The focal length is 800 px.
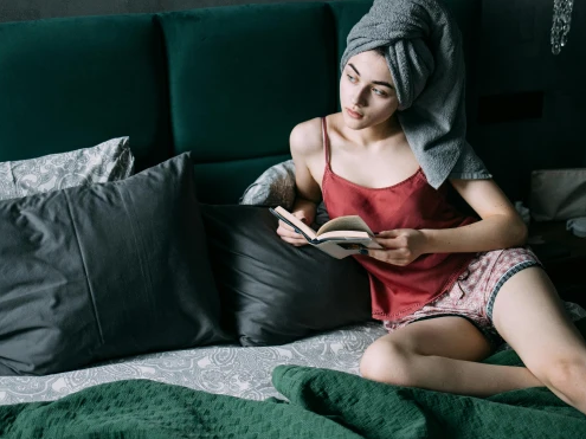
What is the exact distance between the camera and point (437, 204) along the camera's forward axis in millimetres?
2152

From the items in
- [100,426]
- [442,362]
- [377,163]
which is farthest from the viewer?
[377,163]

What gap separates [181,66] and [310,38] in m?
0.40

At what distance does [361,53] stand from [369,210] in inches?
16.0

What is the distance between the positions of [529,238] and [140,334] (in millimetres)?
1449

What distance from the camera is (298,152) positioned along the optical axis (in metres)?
2.25

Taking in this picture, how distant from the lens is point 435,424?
1.55 meters

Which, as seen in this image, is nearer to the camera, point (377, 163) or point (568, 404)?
point (568, 404)

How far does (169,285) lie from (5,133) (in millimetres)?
656

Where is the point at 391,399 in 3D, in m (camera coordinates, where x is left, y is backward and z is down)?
(-0.20, -1.58, 0.36)

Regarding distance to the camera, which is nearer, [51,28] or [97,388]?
[97,388]

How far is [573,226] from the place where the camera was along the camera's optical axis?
2781mm

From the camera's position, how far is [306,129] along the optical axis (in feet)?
7.35

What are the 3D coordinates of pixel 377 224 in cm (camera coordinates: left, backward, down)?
(-22, -212, 1)

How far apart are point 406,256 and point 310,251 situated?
0.25 m

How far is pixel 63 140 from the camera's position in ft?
7.27

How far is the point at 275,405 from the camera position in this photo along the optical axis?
5.24 ft

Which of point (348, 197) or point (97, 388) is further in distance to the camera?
point (348, 197)

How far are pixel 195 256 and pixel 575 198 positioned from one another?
161 centimetres

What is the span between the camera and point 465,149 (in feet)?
6.97

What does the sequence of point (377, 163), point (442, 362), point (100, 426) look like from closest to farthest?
point (100, 426) → point (442, 362) → point (377, 163)

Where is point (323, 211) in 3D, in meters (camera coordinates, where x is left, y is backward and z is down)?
(-0.09, -2.31, -0.02)

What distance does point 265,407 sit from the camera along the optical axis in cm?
159
